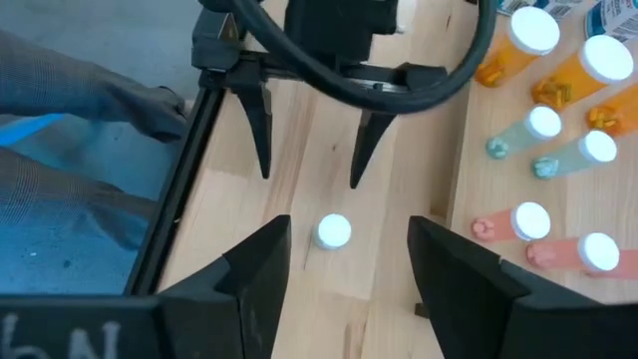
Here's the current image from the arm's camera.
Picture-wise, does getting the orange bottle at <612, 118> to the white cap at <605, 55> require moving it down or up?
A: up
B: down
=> A
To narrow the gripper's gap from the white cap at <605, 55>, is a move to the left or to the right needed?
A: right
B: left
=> A
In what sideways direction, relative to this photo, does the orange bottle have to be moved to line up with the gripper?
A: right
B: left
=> B
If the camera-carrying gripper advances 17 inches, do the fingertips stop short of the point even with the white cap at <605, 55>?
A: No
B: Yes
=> A
